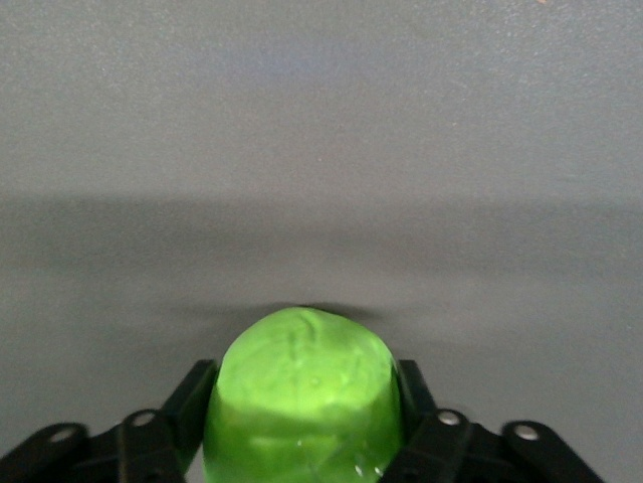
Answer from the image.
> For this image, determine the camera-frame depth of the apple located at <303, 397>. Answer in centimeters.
about 11.7 cm
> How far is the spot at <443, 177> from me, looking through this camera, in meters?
about 0.155 m
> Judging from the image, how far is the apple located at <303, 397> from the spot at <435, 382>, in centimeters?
about 8.9 cm
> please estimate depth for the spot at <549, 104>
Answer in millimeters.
about 148 mm
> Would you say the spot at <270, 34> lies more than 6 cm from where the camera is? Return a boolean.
true
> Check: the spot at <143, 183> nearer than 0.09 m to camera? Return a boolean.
false
